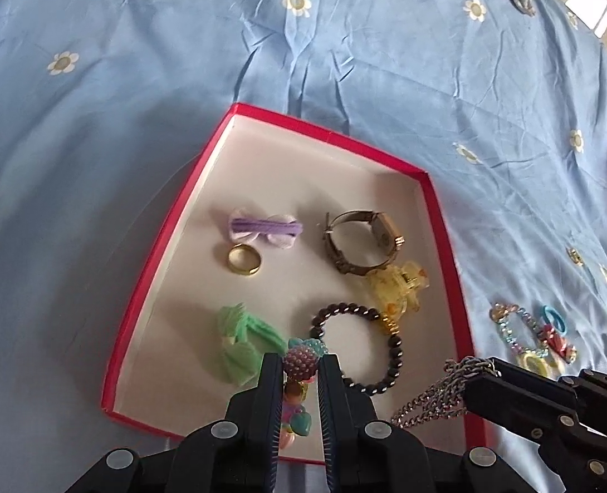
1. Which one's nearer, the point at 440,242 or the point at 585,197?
The point at 440,242.
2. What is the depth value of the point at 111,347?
16.0 cm.
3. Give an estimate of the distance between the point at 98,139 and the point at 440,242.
32.8 cm.
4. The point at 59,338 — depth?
15.2 cm.
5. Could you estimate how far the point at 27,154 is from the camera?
23.5 cm.
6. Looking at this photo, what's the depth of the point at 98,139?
27.5 cm.
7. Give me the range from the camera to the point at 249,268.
22.1 cm.
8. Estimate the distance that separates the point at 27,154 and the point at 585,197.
87.8 cm.
